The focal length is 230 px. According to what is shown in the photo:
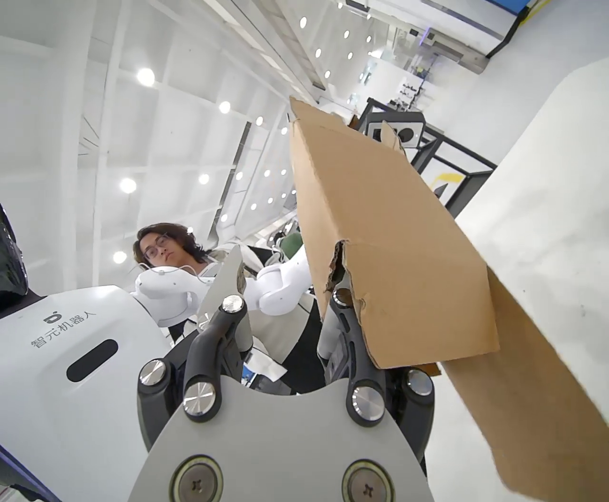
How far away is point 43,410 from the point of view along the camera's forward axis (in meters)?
0.238

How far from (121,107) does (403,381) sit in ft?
11.645

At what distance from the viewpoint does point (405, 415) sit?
64 millimetres

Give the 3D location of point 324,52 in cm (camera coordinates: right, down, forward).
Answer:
(65.4, -407.1, 442.9)

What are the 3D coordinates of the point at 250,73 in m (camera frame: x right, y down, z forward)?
(-0.695, -2.979, 3.693)

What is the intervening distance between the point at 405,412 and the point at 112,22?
3.480 m

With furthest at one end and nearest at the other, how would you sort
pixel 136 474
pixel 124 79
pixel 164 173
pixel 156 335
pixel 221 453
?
1. pixel 164 173
2. pixel 124 79
3. pixel 156 335
4. pixel 136 474
5. pixel 221 453

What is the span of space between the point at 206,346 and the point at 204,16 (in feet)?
13.583

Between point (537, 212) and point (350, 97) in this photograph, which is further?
point (350, 97)

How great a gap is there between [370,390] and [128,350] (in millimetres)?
392

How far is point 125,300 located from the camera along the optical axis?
370 millimetres

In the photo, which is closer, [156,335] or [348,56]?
[156,335]

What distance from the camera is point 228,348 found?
0.269 ft

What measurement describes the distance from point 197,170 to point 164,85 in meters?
1.309

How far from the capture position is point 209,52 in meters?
2.991

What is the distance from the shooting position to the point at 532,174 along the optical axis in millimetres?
342

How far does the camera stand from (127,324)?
0.348 meters

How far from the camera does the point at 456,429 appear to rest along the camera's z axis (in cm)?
25.5

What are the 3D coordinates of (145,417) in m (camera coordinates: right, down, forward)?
(-0.040, 0.045, 0.061)

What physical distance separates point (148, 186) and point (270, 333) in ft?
11.110

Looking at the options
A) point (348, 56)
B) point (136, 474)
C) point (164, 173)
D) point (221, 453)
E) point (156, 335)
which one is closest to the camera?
point (221, 453)

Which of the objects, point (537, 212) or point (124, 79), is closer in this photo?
point (537, 212)

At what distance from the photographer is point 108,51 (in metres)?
2.085
